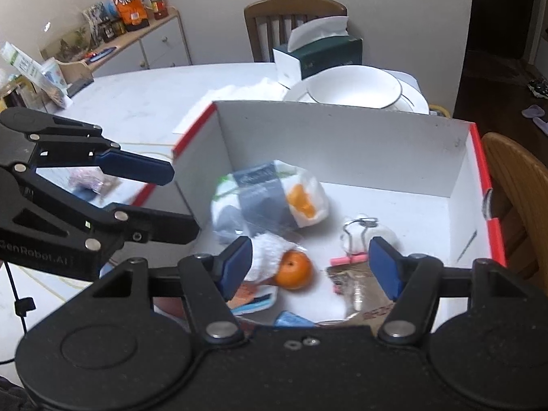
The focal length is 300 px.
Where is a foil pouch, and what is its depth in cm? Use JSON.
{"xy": [360, 290], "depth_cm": 21.3}
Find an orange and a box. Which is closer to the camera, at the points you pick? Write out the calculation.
Orange: pixel (294, 269), depth ≈ 25.2 cm
Box: pixel (482, 178), depth ≈ 21.1 cm
Compare the depths: 21.1 < 25.2
Answer: box
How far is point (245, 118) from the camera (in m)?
0.322
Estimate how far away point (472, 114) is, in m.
1.727
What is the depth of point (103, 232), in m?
0.111
